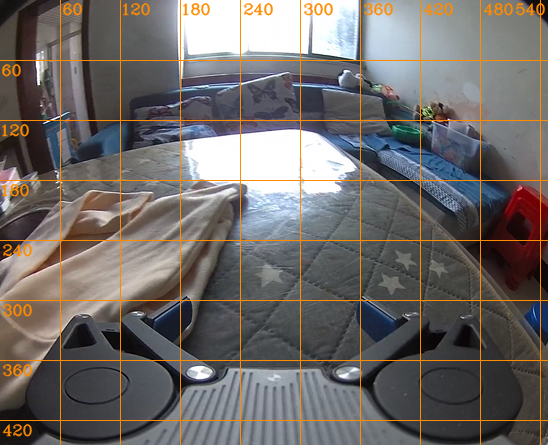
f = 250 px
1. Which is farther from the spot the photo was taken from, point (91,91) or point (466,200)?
point (91,91)
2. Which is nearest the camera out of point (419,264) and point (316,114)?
point (419,264)
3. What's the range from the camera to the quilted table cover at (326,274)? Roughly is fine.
8in
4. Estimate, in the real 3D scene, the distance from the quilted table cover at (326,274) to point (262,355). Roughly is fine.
3in
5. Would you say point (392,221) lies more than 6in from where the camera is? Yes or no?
yes
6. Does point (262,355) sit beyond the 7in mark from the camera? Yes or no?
no
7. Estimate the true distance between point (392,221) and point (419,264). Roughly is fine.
3in
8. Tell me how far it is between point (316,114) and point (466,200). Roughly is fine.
54in
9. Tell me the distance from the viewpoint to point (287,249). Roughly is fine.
9in
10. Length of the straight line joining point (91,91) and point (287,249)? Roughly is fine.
88in
